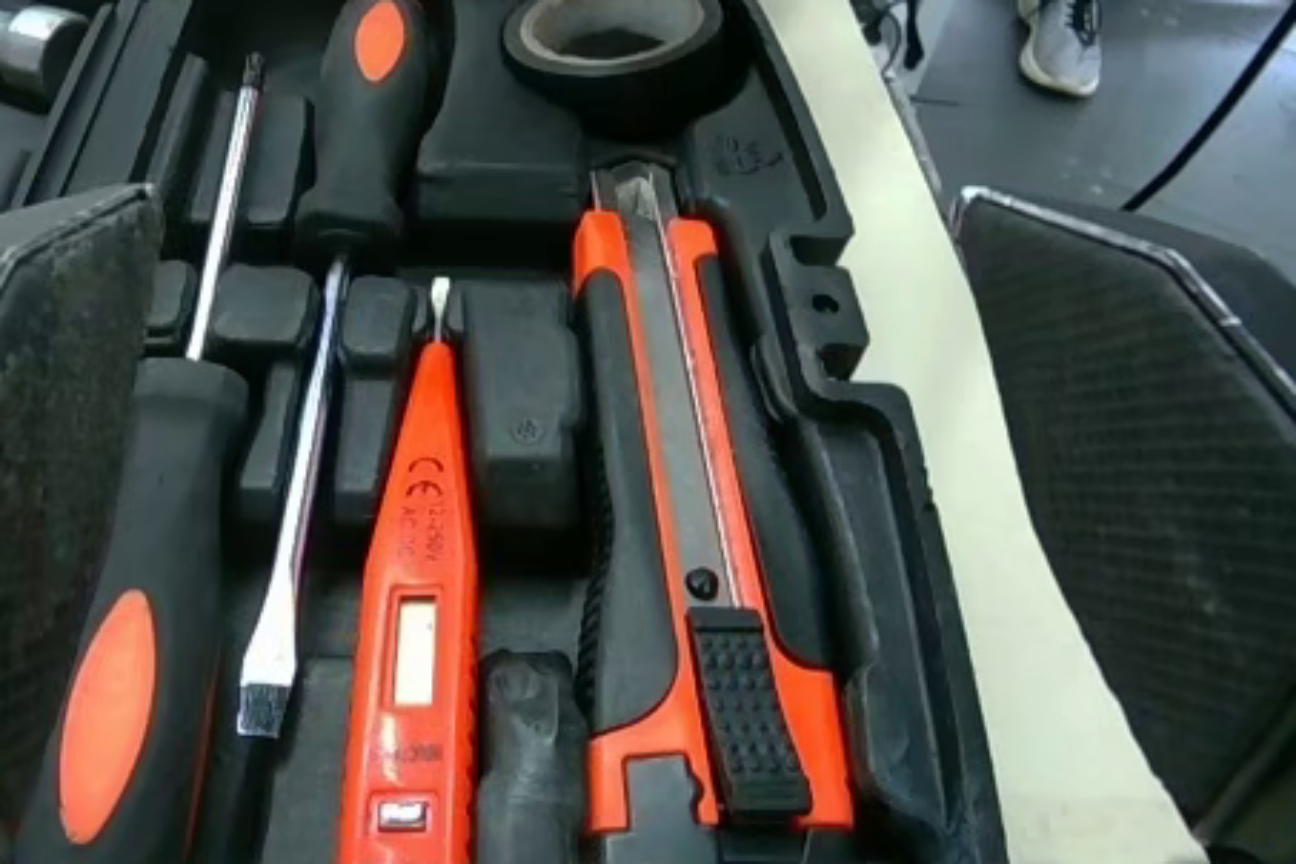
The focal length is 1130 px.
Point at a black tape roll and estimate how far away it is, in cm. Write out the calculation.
Location: (705, 81)
Edges: (527, 84), (722, 25)
Apparent size = √((722 − 527)² + (84 − 25)²) = 204 px
Actual size ≈ 4.8 cm
Depth = focal length × actual size ÷ apparent size = 1130 × 4.8 ÷ 204 = 26.6 cm
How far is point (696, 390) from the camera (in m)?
0.193
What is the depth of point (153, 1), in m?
0.258
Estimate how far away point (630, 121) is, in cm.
25.0
